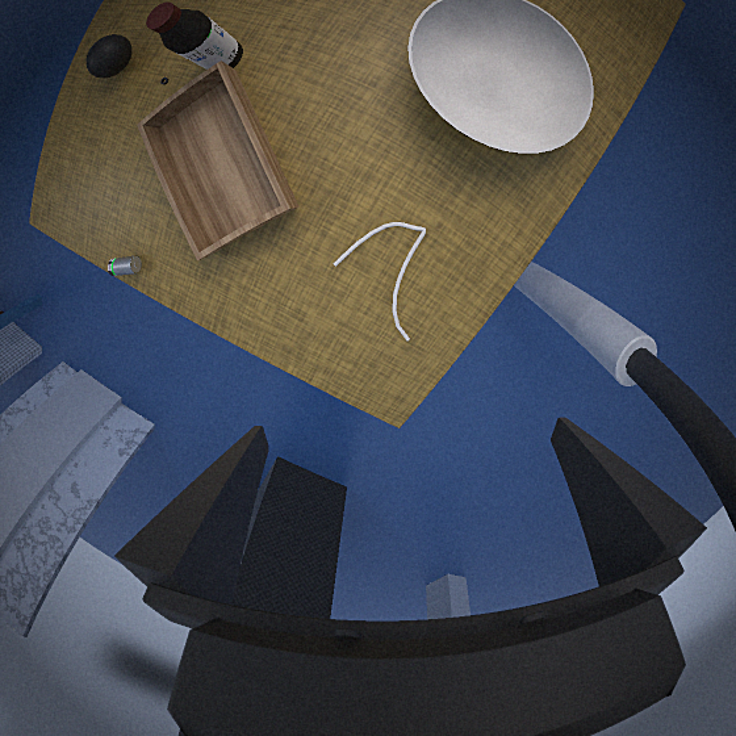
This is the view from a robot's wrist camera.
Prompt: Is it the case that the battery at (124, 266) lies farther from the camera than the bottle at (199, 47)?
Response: yes

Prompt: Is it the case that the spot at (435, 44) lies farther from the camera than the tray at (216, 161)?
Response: no

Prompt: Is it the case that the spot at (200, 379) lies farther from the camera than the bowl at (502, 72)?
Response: yes

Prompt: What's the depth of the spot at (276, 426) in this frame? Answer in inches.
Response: 50.9 inches from the camera.

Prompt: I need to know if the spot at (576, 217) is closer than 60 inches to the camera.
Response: yes

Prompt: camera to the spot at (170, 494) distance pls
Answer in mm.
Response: I'd say 1654 millimeters.

